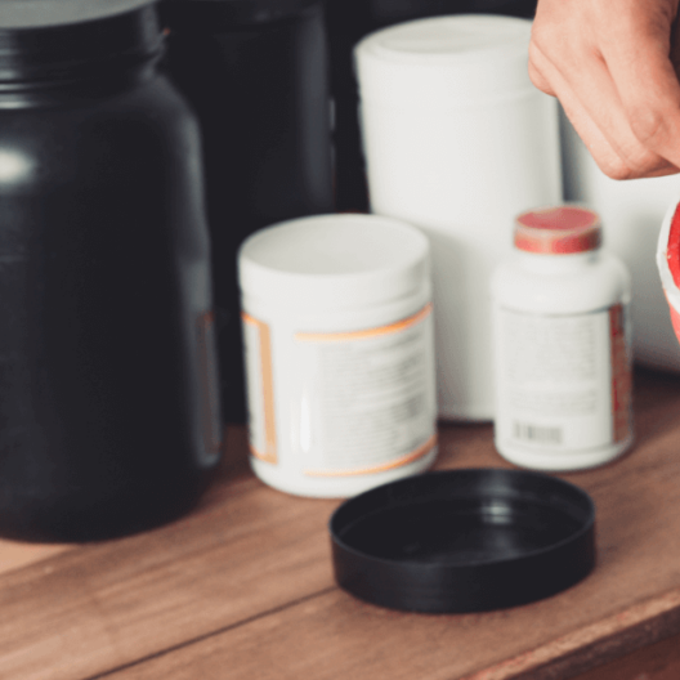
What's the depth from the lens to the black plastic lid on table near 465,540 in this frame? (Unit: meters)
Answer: About 0.94 m.
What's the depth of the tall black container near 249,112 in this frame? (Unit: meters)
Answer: About 0.98 m.
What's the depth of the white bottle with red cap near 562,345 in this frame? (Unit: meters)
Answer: About 0.97 m.
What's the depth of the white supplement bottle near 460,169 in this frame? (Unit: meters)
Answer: About 1.00 m.
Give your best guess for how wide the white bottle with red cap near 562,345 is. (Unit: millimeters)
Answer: I'd estimate 62 mm.
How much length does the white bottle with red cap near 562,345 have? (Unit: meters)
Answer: Best guess, 0.12 m.
